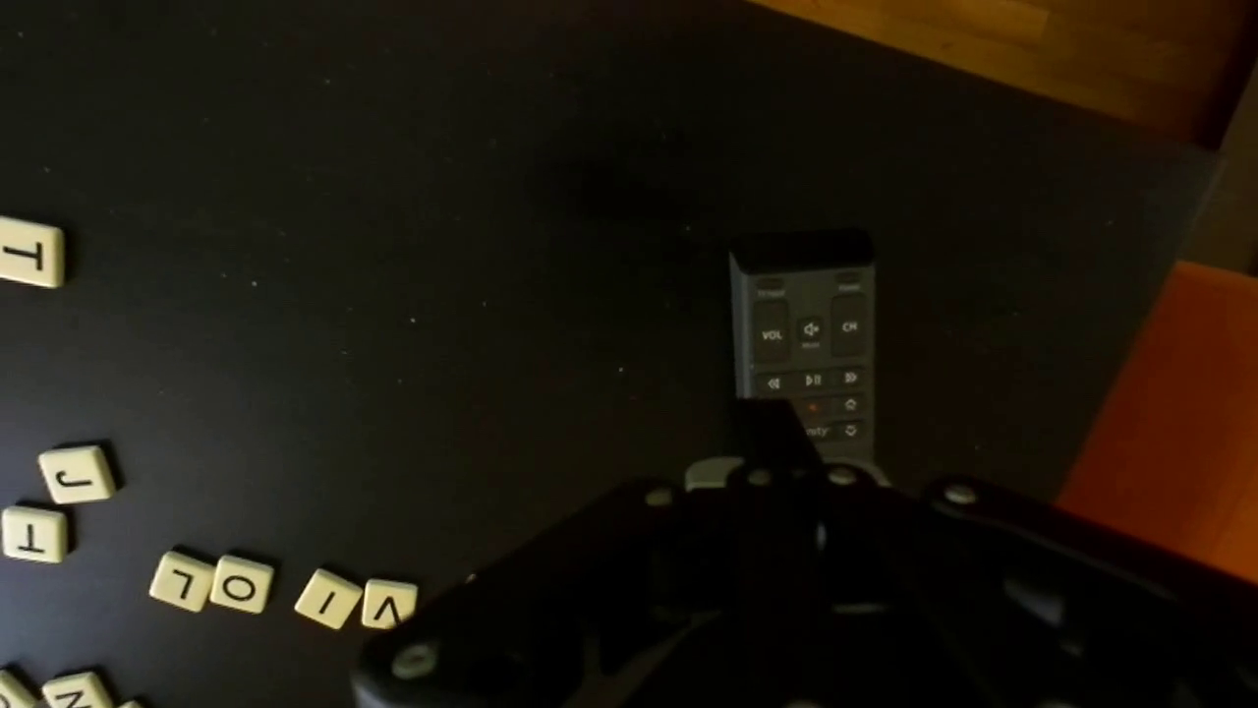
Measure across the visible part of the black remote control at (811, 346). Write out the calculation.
Physical size: about 4.8 cm
Edge pixels: (735, 346), (874, 346)
Size in pixels = 874 - 735 = 139 px
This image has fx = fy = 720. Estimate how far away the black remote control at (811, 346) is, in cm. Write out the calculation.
Distance = focal length * physical size / size in pixels = 720 * 4.8 / 139 = 24.9 cm
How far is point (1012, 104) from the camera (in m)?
0.237
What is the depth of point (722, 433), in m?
0.268
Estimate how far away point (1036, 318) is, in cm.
26.2
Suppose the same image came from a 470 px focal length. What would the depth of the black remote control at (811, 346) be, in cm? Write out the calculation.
Distance = focal length * physical size / size in pixels = 470 * 4.8 / 139 = 16.2 cm
